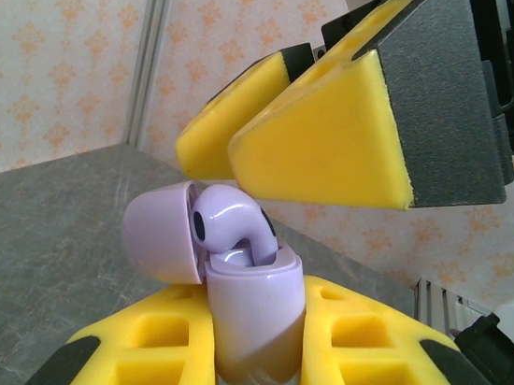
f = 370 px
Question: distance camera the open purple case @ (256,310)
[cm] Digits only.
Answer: 7.1

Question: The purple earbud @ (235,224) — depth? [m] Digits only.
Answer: 0.076

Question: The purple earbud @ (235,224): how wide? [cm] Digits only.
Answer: 1.2

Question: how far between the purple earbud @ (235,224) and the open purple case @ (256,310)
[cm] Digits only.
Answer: 1.7

